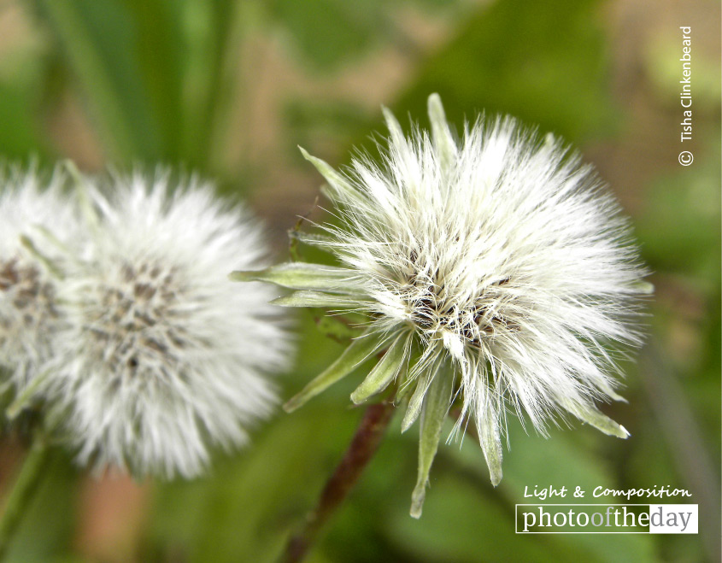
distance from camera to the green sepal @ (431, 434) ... 0.076m
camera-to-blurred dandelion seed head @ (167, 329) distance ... 0.094m
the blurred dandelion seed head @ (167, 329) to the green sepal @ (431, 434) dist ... 0.031m
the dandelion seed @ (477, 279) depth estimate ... 0.078m
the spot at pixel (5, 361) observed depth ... 0.095m
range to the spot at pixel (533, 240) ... 0.080m
